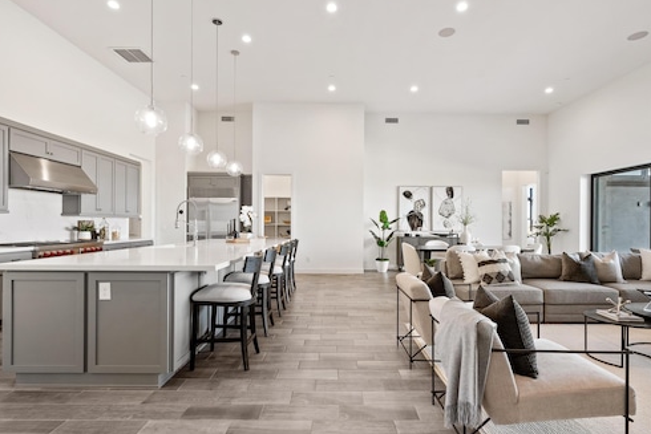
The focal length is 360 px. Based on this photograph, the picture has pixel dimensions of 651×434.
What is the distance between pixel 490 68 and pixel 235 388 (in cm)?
655

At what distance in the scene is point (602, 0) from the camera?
442cm

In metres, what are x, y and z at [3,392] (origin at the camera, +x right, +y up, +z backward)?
(-2.28, -1.24, -2.62)

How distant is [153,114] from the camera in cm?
380

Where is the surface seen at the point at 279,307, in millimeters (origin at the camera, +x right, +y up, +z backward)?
(-623, -1250, -5015)

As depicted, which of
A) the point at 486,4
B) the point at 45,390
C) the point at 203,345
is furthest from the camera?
the point at 486,4

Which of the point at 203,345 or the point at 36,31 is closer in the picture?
the point at 203,345

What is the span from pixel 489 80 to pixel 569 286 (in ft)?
14.4

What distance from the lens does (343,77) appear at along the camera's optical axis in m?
6.94

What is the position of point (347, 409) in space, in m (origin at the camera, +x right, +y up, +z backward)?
(0.15, -1.25, -2.33)

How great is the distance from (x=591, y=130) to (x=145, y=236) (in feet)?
32.1

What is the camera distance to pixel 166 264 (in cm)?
266

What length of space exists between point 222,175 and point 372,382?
6938mm

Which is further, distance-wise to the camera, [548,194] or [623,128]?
[548,194]

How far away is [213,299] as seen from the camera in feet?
9.65

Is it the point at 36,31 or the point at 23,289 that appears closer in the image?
the point at 23,289

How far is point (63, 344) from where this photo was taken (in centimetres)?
271

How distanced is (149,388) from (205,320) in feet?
2.90

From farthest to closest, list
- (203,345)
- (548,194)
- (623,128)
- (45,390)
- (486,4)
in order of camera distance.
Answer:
(548,194), (623,128), (486,4), (203,345), (45,390)

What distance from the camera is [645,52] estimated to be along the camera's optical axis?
574cm

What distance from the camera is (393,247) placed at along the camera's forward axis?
29.8 feet

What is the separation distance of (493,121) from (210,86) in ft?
22.3

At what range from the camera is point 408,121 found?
30.0 feet
